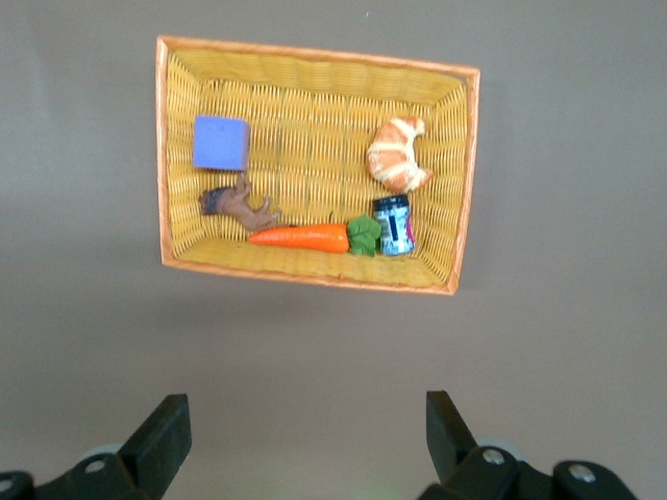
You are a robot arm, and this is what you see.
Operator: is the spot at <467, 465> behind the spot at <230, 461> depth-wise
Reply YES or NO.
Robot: NO
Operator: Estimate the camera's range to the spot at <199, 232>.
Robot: Approximately 22.3 inches
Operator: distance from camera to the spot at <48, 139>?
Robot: Approximately 22.2 inches
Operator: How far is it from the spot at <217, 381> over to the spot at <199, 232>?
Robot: Approximately 9.1 inches
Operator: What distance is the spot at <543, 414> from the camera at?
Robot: Approximately 24.3 inches
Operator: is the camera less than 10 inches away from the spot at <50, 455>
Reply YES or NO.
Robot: NO
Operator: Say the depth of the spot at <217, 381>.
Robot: Approximately 24.3 inches
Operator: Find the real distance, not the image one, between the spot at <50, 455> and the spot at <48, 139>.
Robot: Approximately 19.5 inches
